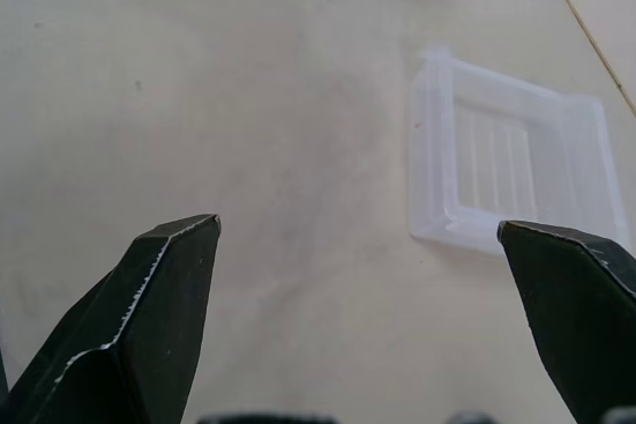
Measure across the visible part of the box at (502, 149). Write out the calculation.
Real size: about 10.3 cm
Edge pixels: (407, 152), (610, 147)
Size in pixels = sqrt((610 - 407)^2 + (152 - 147)^2) = 203 px
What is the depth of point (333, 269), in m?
0.206
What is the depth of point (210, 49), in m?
0.229
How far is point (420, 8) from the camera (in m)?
0.293
